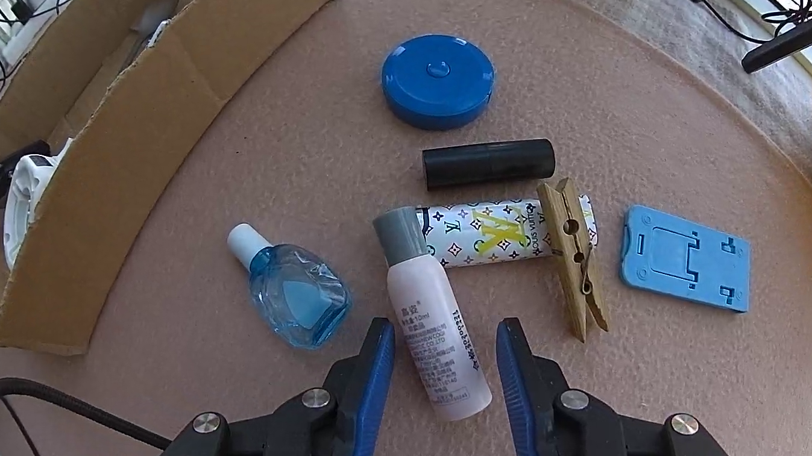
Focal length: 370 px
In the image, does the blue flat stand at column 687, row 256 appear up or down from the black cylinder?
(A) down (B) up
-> A
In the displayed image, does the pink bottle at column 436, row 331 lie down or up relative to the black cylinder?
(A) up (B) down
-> B
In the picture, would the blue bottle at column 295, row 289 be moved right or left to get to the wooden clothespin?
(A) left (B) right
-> B
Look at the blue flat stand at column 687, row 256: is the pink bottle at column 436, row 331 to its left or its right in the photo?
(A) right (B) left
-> B
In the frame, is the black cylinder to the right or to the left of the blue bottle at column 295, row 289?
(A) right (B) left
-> A
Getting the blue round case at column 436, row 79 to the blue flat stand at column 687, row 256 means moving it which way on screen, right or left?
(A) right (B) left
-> A
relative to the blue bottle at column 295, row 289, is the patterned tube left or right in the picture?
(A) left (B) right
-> B
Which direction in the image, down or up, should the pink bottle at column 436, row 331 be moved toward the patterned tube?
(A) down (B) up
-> B
